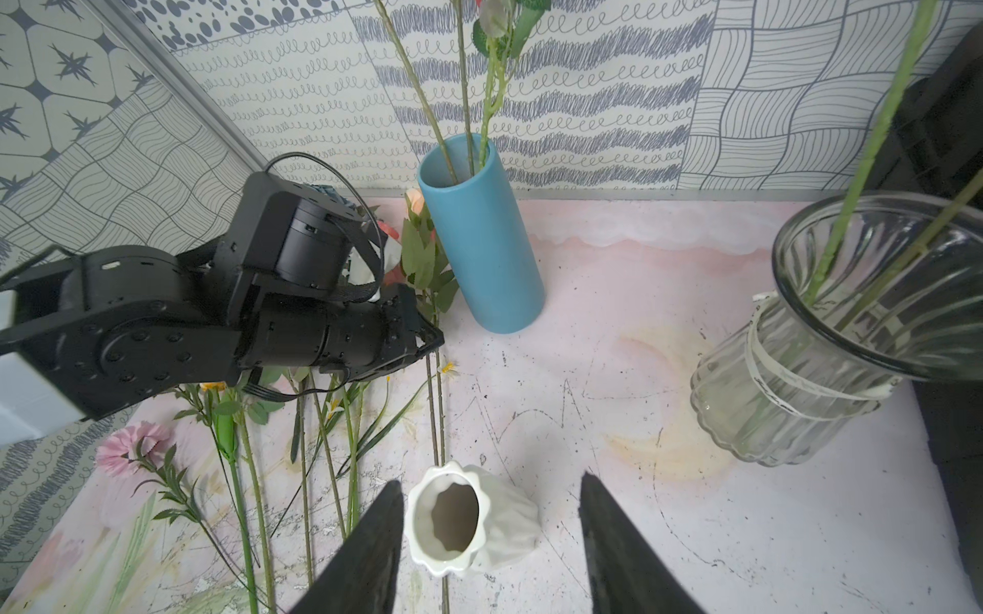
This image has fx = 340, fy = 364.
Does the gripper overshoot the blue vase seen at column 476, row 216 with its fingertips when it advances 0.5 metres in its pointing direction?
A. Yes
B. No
A. Yes
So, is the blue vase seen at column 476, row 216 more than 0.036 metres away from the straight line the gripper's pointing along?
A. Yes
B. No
B. No
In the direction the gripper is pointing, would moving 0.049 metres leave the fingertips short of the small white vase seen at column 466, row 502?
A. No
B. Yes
B. Yes
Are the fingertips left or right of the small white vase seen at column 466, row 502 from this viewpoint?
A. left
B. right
B. right
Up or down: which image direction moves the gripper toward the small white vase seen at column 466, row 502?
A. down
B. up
A. down
